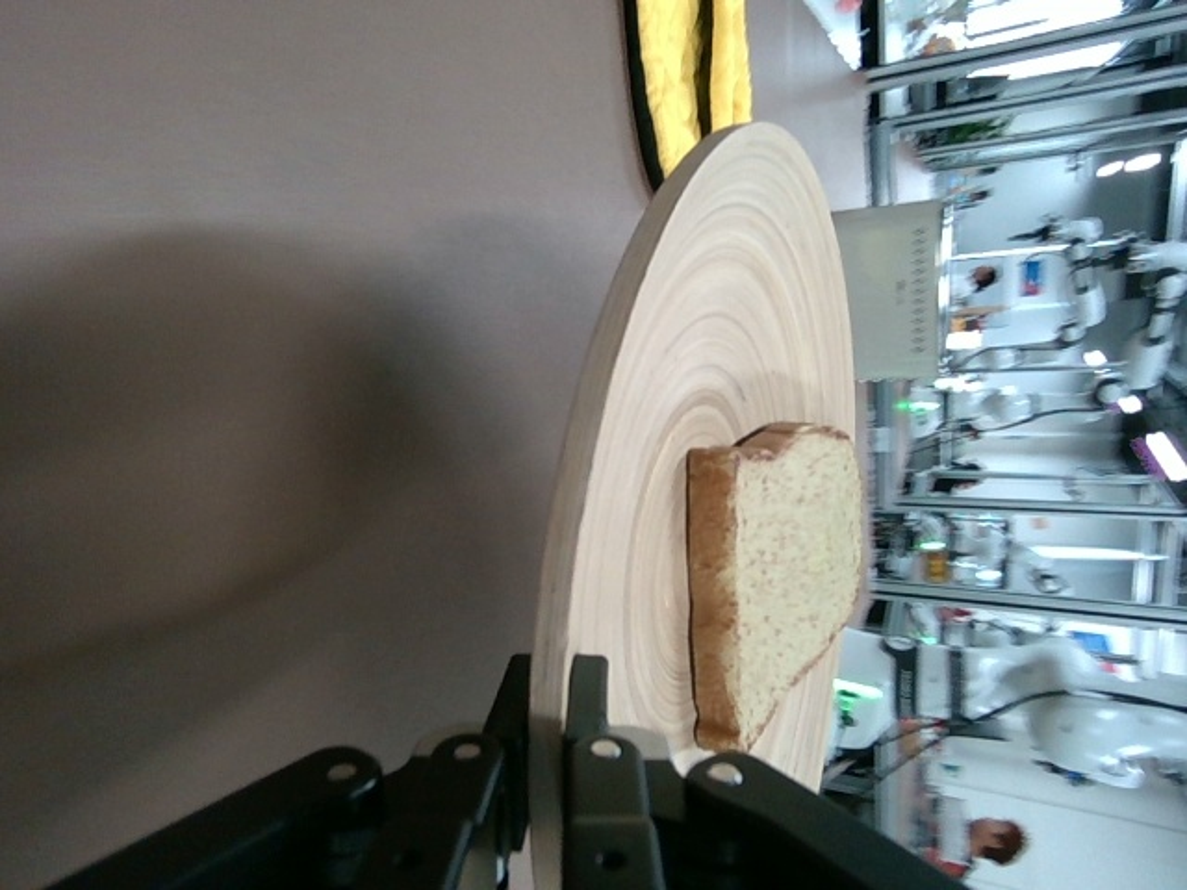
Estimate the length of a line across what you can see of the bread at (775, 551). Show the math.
Real size ~ 11.6 cm
Endpoints: (774, 425), (778, 703)
Apparent size = sqrt((778 - 774)**2 + (703 - 425)**2) = 278 px
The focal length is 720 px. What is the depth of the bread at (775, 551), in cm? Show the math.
Distance from the camera = focal length * real size / apparent size = 720 * 11.6 / 278 = 30.0 cm
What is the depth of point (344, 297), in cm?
25.9
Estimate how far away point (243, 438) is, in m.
0.224
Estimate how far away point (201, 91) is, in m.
0.209
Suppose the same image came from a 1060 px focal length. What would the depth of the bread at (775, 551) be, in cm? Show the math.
Distance from the camera = focal length * real size / apparent size = 1060 * 11.6 / 278 = 44.2 cm
